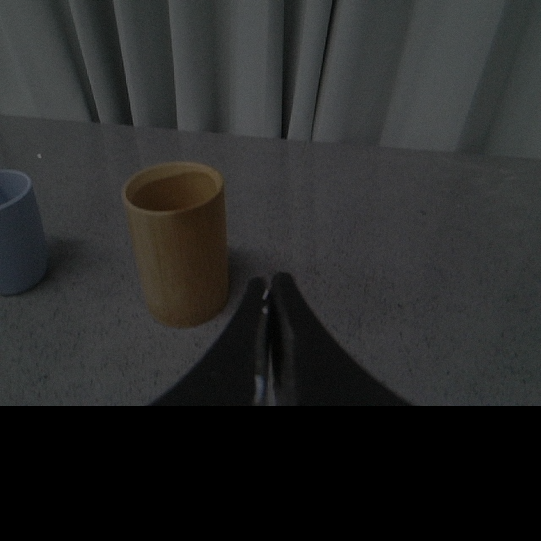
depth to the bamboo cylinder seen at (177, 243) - 32 cm.
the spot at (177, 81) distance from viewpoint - 70 cm.
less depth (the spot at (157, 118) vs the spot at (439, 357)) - The spot at (439, 357).
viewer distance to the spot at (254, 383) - 7 cm.
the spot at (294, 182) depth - 59 cm.
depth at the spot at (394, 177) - 61 cm.
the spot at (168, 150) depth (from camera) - 67 cm.
